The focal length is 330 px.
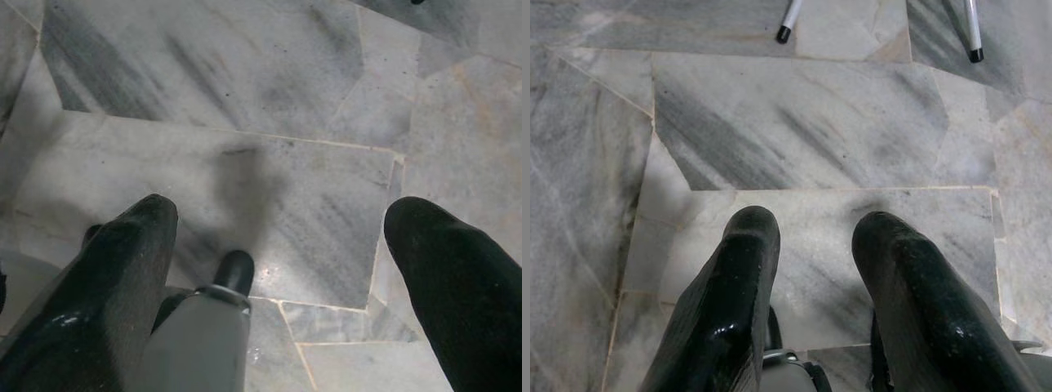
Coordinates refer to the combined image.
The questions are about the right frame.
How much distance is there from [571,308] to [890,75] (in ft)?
2.70

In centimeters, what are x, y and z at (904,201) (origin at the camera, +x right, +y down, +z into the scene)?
(23.6, 1.6, 72.5)

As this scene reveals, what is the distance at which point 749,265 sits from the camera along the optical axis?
66 millimetres

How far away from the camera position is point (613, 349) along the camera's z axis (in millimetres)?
591

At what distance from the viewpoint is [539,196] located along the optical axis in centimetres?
62.2

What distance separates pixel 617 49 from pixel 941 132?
0.74 metres

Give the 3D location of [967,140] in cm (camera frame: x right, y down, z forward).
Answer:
(40.7, -12.8, 79.0)

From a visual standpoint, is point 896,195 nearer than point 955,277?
No

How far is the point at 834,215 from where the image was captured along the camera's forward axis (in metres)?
0.69

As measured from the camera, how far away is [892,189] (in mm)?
726

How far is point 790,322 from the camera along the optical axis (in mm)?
635

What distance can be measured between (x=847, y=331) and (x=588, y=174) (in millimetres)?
588

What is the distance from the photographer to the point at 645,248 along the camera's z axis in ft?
2.06

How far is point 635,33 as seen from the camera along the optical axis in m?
0.71

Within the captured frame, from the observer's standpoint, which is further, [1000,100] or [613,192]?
[1000,100]

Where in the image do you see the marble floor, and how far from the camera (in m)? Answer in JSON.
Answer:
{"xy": [799, 122], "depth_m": 0.725}

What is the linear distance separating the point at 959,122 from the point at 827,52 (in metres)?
0.36

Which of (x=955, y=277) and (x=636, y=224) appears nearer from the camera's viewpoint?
(x=955, y=277)
